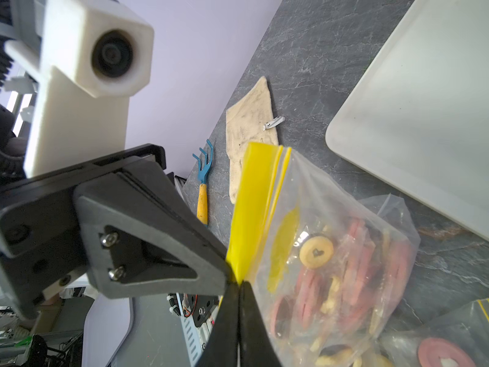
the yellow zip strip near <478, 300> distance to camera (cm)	16.1
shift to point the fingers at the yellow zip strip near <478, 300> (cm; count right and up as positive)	(19.0, -6.4)
